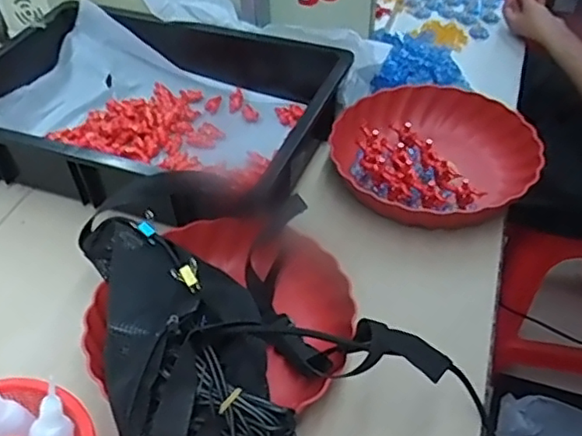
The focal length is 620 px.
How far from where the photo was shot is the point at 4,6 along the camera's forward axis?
997mm

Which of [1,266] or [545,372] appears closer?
[1,266]

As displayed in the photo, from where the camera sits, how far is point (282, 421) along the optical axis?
1.410ft

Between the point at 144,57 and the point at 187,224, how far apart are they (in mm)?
352

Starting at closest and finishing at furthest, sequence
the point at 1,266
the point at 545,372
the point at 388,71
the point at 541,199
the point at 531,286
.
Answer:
the point at 1,266
the point at 388,71
the point at 541,199
the point at 531,286
the point at 545,372

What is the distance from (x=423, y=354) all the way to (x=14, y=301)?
46.2cm

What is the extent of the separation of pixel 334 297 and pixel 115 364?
0.21 m

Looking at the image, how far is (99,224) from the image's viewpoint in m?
0.61

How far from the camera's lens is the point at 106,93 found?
2.899 feet

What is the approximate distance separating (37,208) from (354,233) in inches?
14.79

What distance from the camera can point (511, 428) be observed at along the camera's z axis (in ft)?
3.92

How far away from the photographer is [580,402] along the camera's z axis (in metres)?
1.19

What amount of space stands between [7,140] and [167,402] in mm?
432

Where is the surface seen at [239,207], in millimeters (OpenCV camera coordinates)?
(-54, -10, 653)

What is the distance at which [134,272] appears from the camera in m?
0.56

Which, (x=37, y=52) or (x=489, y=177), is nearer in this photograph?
(x=489, y=177)

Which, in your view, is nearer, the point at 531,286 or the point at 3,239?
the point at 3,239

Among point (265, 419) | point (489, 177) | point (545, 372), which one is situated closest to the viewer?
point (265, 419)

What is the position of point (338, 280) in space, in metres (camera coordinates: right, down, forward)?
(0.046, 0.060, 0.586)

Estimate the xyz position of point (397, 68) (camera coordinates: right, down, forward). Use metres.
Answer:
(0.148, -0.207, 0.865)

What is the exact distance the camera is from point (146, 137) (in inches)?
31.90

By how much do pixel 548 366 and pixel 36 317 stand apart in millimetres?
989

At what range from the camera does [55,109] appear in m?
0.87
